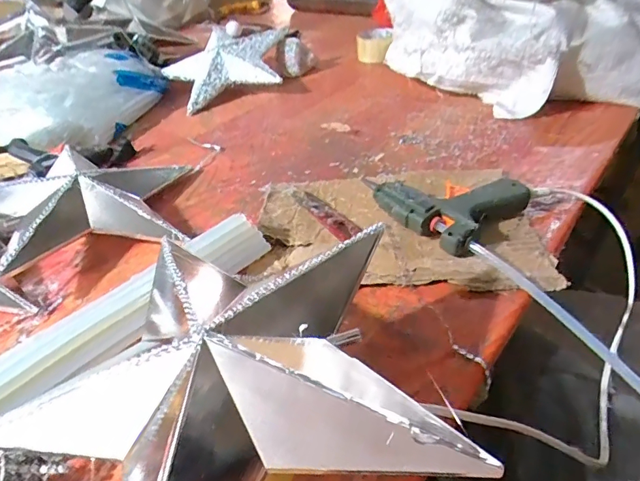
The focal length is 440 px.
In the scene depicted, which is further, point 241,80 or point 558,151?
point 241,80

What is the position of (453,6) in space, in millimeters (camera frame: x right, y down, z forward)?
(173, -303, 572)

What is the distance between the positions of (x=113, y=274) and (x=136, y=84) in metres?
0.425

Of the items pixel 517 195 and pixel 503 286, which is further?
pixel 517 195

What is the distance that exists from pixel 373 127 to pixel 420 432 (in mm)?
494

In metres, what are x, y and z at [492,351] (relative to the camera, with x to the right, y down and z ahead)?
(0.121, 0.078, 0.310)

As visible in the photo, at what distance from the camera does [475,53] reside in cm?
60.6

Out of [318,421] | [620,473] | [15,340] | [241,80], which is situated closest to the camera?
[318,421]

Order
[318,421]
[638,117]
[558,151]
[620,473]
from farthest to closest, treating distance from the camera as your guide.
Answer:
[638,117]
[558,151]
[620,473]
[318,421]

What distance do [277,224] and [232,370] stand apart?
24.7 centimetres

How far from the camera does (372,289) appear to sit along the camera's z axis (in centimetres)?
36.9

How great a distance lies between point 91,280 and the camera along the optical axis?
1.377 feet

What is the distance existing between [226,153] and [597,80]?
0.516m

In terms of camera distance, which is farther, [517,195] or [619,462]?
[517,195]

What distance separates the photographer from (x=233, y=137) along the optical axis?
64.3 cm

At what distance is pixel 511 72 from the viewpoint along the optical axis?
60.3cm

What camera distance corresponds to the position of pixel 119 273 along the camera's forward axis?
42.1 cm

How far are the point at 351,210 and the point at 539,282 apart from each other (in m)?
0.186

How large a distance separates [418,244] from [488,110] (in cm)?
32.0

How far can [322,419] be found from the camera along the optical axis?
0.631 ft

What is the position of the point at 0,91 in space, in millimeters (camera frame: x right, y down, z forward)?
(-447, -209, 618)

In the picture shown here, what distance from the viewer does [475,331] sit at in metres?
0.325

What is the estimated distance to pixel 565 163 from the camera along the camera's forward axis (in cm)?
52.3
